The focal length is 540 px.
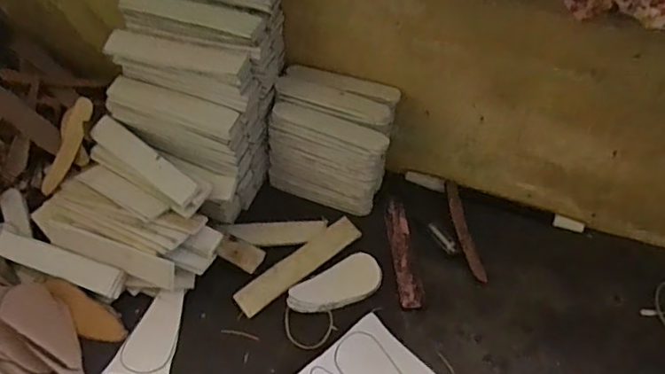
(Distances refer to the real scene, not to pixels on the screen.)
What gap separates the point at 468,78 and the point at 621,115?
10.3 cm

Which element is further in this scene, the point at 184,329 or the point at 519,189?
the point at 519,189

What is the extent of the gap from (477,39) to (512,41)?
0.072 feet

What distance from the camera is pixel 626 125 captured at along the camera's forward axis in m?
0.36

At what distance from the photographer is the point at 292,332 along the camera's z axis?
37.4 centimetres

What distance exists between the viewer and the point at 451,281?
405 millimetres

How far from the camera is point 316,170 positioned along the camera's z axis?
423mm

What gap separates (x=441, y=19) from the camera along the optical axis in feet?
1.17

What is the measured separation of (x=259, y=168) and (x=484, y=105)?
0.604ft

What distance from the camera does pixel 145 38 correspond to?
15.35 inches

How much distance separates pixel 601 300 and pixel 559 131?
0.420ft

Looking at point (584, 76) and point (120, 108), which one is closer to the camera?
point (584, 76)

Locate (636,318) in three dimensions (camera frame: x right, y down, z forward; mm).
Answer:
(216, 93, 381)

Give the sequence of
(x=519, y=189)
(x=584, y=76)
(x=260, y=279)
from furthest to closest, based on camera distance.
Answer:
(x=519, y=189), (x=260, y=279), (x=584, y=76)

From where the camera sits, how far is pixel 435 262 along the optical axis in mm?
414

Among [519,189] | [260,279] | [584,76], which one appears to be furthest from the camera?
[519,189]

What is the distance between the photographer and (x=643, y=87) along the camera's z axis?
1.106 ft

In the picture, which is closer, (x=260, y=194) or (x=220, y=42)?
(x=220, y=42)

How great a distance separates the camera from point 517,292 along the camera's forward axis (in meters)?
0.40

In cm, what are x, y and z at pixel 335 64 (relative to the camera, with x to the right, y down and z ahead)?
(0.2, -9.4, 41.1)

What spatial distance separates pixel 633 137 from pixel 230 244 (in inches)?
11.65

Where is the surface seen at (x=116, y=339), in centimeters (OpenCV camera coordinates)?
(-14.8, 10.5, 36.9)

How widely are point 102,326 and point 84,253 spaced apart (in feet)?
0.18
